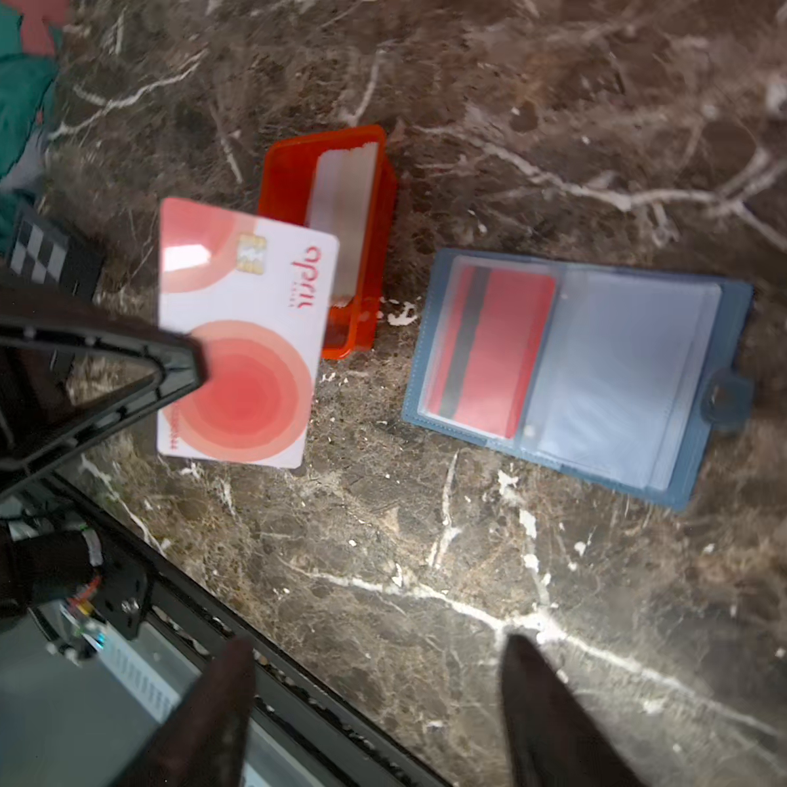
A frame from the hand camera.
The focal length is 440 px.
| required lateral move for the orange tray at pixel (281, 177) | Left. |
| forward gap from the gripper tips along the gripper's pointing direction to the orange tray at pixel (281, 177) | 286mm. |
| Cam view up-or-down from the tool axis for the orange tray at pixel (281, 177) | Up. |
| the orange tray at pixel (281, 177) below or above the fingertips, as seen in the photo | Above. |
